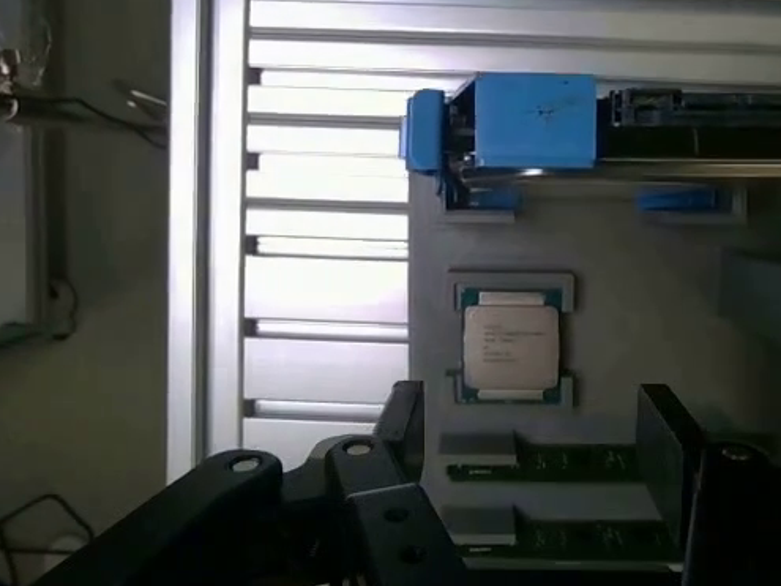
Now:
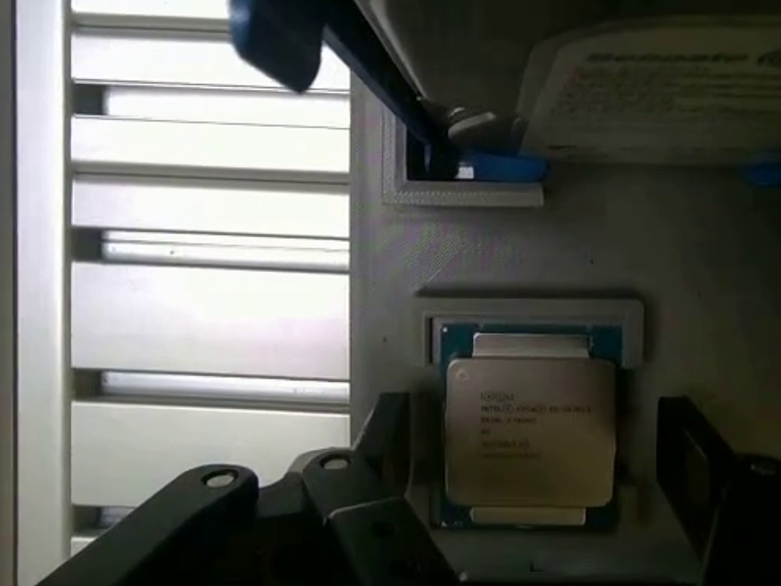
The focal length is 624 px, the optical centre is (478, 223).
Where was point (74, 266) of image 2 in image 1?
[247, 258]
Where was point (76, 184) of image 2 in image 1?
[248, 210]
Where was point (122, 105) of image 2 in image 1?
[275, 164]
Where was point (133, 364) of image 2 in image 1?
[279, 314]
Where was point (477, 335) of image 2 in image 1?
[481, 293]
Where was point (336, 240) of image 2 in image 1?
[400, 242]
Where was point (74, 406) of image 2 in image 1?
[246, 340]
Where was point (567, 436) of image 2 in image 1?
[532, 349]
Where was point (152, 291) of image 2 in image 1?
[291, 272]
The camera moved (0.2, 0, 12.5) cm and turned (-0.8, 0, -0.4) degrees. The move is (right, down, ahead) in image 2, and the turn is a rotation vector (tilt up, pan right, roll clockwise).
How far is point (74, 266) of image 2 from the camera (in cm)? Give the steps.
In image 1: (247, 258)
Lens distortion: small
Corrected for the turn = (247, 258) rotated by (0.8, 0, 0.4) degrees = (247, 248)
Parallax in x = 247 - 74 = 173 px
Pixels from centre = 247 - 478 = -231 px
Depth = (focal length × move right - pixels from centre × move ahead) / parallax = (624 × 0.2 - (-231) × 12.5) / 173 = (124.8 - (-2887.5)) / 173 = 3012.3 / 173 = 17.4 cm
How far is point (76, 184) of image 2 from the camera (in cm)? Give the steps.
In image 1: (248, 210)
Lens distortion: small
Corrected for the turn = (248, 210) rotated by (0.8, 0, 0.4) degrees = (248, 200)
Parallax in x = 248 - 76 = 172 px
Pixels from centre = 248 - 478 = -230 px
Depth = (focal length × move right - pixels from centre × move ahead) / parallax = (624 × 0.2 - (-230) × 12.5) / 172 = (124.8 - (-2875)) / 172 = 2999.8 / 172 = 17.4 cm
